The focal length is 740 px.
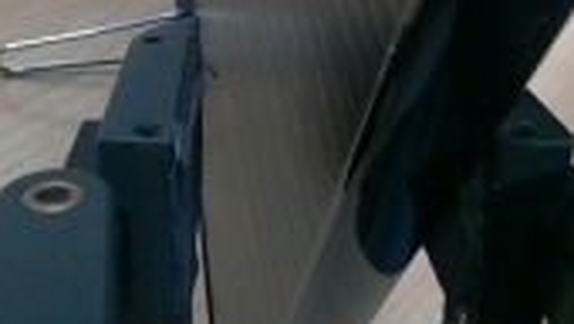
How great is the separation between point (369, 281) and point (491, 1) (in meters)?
0.04

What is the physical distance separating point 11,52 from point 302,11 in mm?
200

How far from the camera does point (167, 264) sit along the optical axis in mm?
84

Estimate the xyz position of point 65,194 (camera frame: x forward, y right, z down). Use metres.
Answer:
(0.076, -0.023, 0.003)

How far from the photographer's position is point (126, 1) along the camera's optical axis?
0.30 m

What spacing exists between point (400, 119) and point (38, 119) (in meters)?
0.21

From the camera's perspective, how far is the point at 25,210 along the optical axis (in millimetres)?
72

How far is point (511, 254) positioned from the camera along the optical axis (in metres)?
0.09

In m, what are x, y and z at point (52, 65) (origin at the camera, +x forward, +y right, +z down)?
(0.266, -0.088, -0.036)

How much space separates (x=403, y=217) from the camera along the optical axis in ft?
0.26

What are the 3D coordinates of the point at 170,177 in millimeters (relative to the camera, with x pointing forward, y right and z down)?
(82, -13, 2)

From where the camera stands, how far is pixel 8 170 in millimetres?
238

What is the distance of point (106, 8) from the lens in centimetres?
29.3

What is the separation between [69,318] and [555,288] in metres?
0.05

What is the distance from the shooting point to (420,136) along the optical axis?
69mm

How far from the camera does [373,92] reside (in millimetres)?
68
